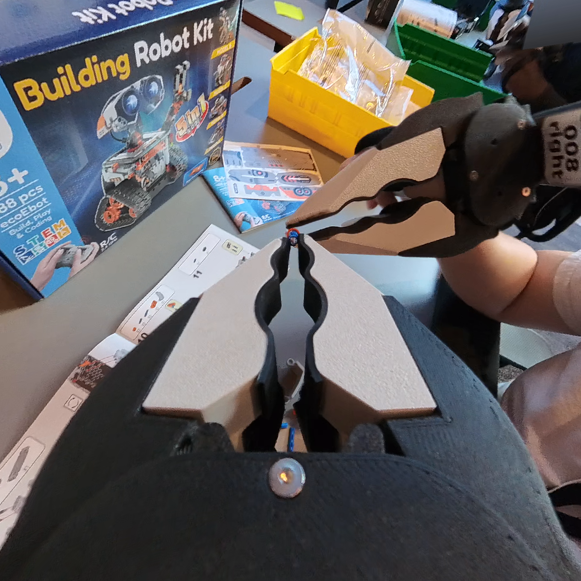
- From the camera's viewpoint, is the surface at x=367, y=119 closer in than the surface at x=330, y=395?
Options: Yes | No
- No
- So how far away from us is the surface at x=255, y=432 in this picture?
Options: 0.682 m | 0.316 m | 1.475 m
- 0.316 m
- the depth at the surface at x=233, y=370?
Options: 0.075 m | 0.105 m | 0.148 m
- 0.075 m
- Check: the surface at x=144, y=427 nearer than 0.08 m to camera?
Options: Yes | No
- Yes
